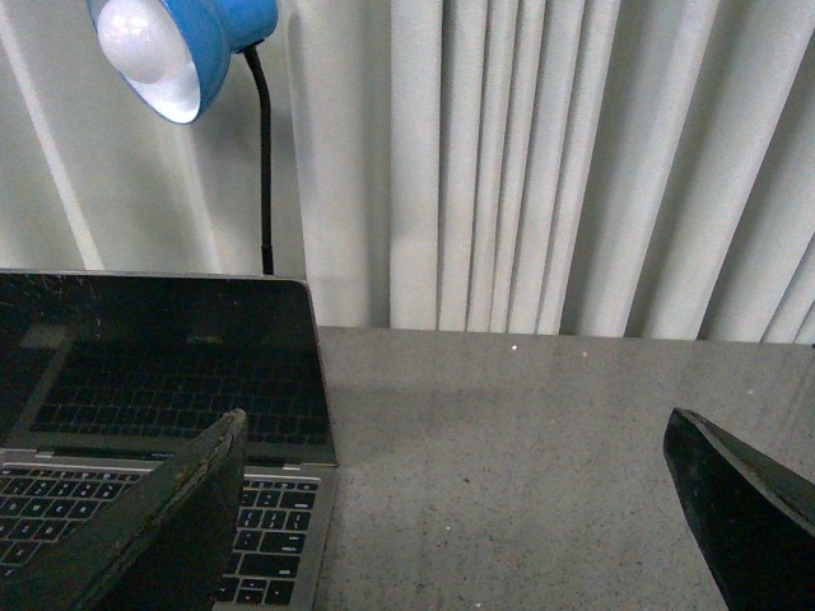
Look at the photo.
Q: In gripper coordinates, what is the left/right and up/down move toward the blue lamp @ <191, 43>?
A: left: 0.15m, up: 0.06m
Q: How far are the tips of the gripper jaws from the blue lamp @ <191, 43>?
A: 0.35m
